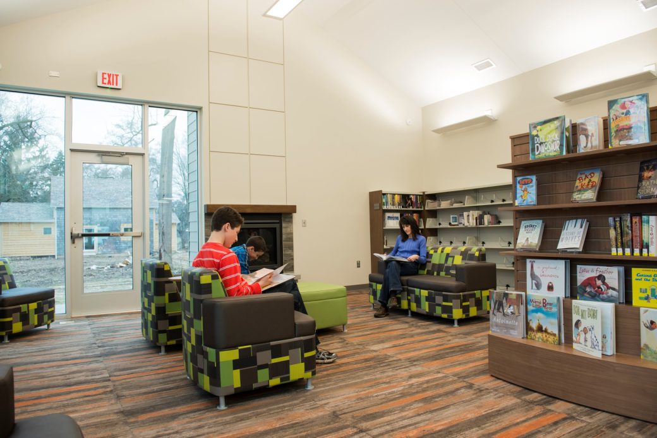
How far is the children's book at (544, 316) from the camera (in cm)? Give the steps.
Opposite edges: (544, 295), (545, 342)
True size ~ 31.1 cm
Apparent size = sqrt((545 - 544)**2 + (342 - 295)**2) = 47 px
Focal length ~ 450 px
Depth = focal length * true size / apparent size = 450 * 31.1 / 47 = 297.8 cm
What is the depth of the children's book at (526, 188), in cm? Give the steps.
Opposite edges: (525, 175), (525, 206)
True size ~ 22.1 cm
Apparent size = 206 - 175 = 31 px
Depth = focal length * true size / apparent size = 450 * 22.1 / 31 = 320.8 cm
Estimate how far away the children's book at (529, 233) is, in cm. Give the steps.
Opposite edges: (529, 219), (529, 250)
True size ~ 22.2 cm
Apparent size = 250 - 219 = 31 px
Depth = focal length * true size / apparent size = 450 * 22.2 / 31 = 322.3 cm
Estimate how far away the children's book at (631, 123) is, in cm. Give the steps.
Opposite edges: (628, 96), (628, 145)
True size ~ 29.0 cm
Apparent size = 145 - 96 = 49 px
Depth = focal length * true size / apparent size = 450 * 29.0 / 49 = 266.3 cm
